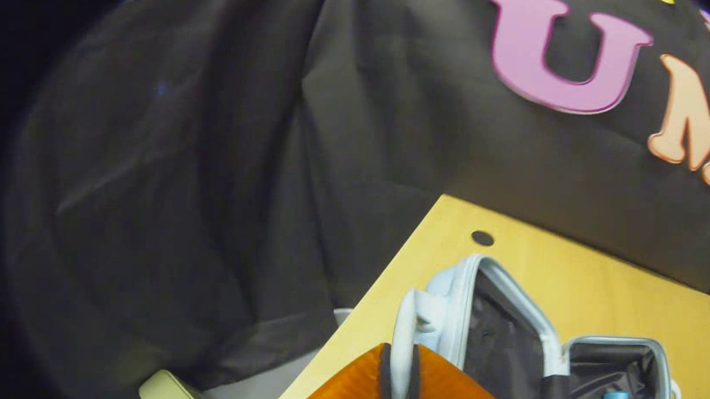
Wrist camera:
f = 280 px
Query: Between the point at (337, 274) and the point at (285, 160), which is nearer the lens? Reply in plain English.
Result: Looking at the point at (285, 160) and the point at (337, 274), the camera sits closer to the point at (285, 160).
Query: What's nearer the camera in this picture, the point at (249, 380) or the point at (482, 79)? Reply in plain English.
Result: In the depth comparison of the point at (249, 380) and the point at (482, 79), the closer one is the point at (482, 79).
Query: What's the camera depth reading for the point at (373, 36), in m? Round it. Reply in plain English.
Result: The distance between the lens and the point at (373, 36) is 0.53 meters.
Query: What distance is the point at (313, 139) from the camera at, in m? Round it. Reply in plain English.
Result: The distance between the lens and the point at (313, 139) is 0.70 meters.
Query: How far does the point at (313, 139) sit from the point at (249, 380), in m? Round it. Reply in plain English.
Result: A string stretched from the point at (249, 380) to the point at (313, 139) would measure 0.93 meters.
